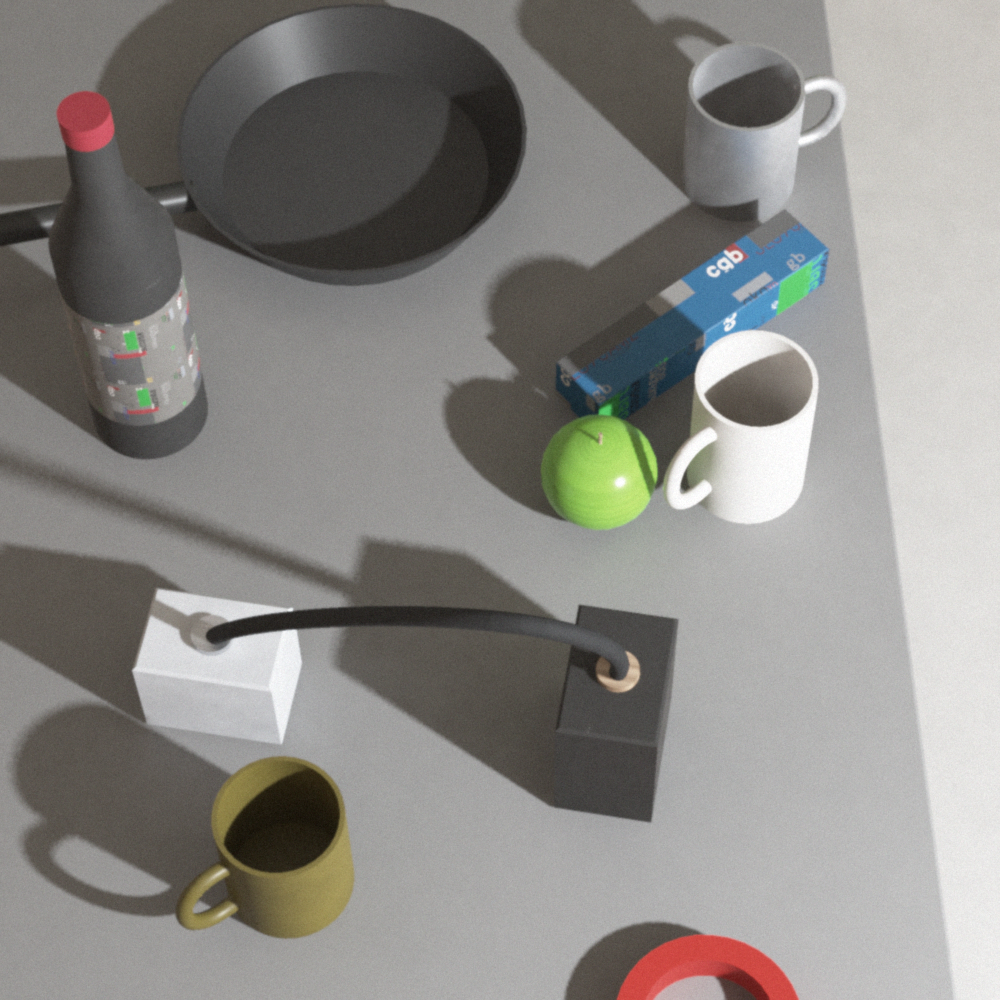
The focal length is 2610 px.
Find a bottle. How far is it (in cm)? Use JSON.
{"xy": [124, 294], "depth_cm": 155.2}
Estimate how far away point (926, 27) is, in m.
2.807
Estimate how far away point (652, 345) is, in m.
1.698
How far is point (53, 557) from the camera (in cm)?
166.4
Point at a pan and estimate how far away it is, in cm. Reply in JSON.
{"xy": [342, 144], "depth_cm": 183.6}
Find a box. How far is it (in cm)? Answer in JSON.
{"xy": [692, 319], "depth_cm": 170.9}
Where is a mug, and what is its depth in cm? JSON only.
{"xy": [276, 837], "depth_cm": 155.4}
